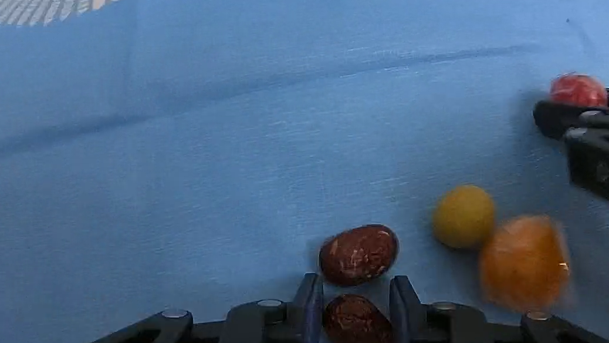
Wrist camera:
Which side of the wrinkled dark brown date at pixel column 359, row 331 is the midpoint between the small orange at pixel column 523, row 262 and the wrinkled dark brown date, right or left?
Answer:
right
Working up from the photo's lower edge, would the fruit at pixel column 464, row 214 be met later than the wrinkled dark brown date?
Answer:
yes
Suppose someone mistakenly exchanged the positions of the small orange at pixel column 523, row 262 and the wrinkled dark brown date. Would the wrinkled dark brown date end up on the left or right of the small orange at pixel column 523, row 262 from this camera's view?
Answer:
right
